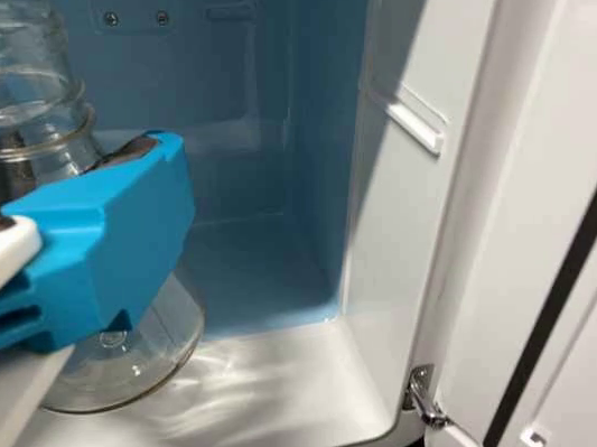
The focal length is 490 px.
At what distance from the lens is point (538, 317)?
0.168 m

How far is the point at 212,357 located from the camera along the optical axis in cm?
27.5

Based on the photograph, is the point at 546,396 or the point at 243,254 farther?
the point at 243,254

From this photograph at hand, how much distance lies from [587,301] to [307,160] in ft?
0.653

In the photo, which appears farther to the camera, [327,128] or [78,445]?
[327,128]

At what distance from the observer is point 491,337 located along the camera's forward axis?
0.613 ft

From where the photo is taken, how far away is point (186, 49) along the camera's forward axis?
29.4cm

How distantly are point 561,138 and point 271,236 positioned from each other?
236mm

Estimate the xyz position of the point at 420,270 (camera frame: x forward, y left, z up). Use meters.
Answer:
(0.199, -0.050, -0.019)

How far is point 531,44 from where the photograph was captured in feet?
0.481

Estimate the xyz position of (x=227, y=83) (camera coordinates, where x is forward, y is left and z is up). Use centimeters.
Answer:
(31.3, 4.5, 8.9)

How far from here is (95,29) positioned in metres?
0.273

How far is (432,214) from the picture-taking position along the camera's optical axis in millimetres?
183

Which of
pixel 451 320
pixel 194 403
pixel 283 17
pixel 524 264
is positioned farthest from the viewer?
pixel 283 17

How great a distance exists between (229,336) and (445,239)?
0.153 metres

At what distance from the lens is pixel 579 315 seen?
15.7 centimetres

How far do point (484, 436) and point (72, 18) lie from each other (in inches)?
11.28

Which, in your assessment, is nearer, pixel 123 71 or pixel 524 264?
pixel 524 264

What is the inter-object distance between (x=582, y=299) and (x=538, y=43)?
8.0 centimetres

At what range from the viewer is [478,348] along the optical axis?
193mm

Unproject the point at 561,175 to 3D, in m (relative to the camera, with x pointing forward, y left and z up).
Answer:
(0.150, -0.080, 0.015)

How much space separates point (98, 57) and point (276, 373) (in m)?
0.205

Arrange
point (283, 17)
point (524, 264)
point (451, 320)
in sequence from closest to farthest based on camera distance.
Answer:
point (524, 264) < point (451, 320) < point (283, 17)
